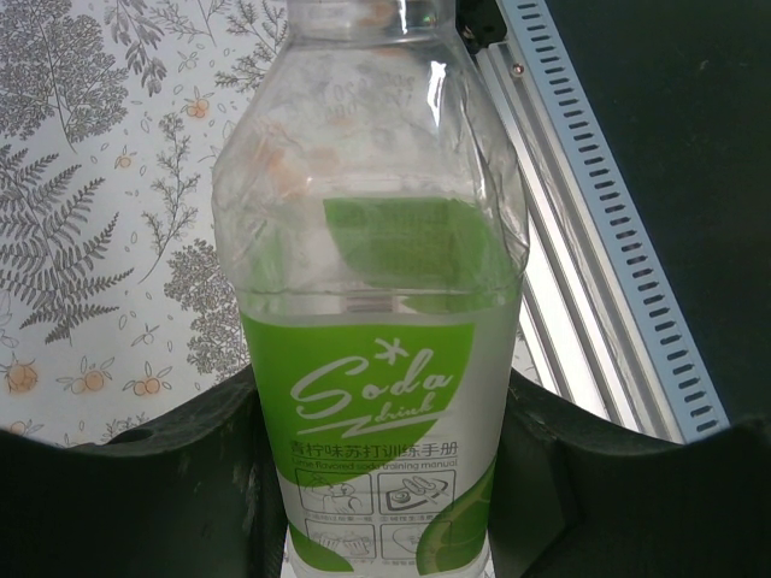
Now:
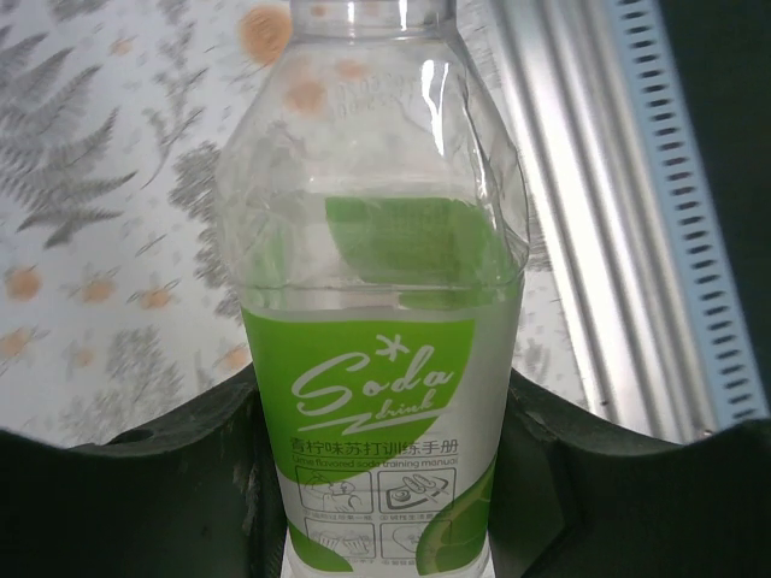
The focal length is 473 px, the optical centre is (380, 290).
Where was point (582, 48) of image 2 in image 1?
[531, 143]
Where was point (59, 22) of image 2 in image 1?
[71, 143]
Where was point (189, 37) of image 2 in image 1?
[185, 150]
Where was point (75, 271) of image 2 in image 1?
[72, 363]
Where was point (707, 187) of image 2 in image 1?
[657, 255]
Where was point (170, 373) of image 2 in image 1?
hidden
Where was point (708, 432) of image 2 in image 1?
hidden
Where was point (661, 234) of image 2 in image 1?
[621, 300]
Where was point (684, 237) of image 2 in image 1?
[643, 302]
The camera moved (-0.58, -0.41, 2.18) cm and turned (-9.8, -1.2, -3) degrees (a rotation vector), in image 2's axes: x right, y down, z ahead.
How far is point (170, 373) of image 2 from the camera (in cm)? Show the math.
Match in image 1: hidden, so can't triangulate
Estimated depth: about 29.3 cm
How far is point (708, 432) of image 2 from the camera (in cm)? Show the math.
Match in image 1: hidden, so can't triangulate
Estimated depth: about 32.5 cm
